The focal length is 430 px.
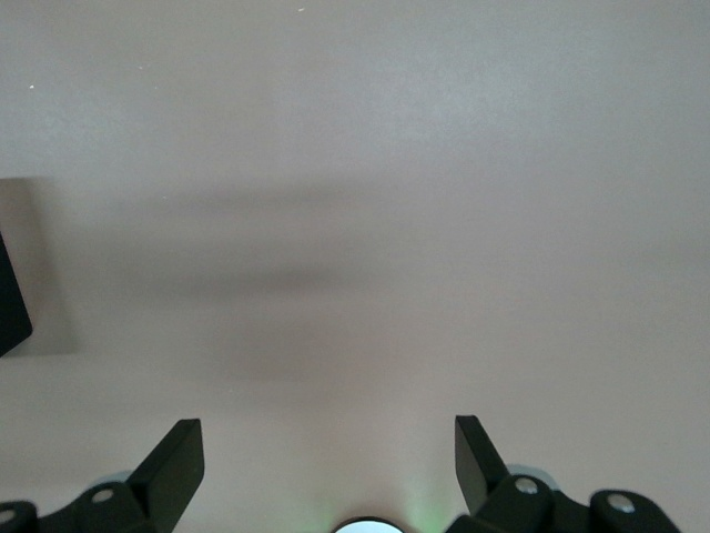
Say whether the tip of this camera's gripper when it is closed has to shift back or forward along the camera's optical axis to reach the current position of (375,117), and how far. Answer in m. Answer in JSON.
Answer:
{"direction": "forward", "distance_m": 0.348}

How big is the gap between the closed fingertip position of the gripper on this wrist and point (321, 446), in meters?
0.538

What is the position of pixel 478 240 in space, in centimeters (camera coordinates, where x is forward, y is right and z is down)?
(55.2, 15.5, -3.6)

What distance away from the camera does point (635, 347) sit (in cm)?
58.7

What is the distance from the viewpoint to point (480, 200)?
1.761 feet

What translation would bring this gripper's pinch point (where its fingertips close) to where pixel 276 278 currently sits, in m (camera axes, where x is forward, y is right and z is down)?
(0.413, -0.098, -0.046)

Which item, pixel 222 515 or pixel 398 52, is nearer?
pixel 398 52

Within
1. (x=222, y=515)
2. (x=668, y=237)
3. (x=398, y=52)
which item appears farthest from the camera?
(x=222, y=515)

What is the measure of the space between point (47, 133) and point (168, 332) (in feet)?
0.968

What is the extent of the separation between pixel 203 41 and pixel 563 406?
0.677m

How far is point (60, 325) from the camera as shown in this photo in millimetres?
610

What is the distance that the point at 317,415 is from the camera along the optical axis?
0.638 meters

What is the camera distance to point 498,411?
0.625 m

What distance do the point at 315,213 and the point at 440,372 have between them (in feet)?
0.931

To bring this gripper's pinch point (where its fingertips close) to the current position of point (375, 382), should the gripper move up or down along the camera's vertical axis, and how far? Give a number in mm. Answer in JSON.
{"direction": "down", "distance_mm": 105}

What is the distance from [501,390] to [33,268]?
677mm

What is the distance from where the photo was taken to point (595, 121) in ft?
1.656

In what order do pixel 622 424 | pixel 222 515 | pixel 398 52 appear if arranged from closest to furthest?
1. pixel 398 52
2. pixel 622 424
3. pixel 222 515

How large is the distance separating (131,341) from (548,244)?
1.935ft

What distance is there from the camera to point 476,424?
0.137 meters

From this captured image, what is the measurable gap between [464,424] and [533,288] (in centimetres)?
46.2

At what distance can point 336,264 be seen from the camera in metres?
0.568

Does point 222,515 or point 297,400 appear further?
point 222,515

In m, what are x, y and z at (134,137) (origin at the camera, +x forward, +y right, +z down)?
(0.529, -0.277, -0.163)

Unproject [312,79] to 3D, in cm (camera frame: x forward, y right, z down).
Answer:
(50.2, -5.3, -22.2)

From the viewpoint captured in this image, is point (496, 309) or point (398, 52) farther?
point (496, 309)

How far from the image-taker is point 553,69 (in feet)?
1.607
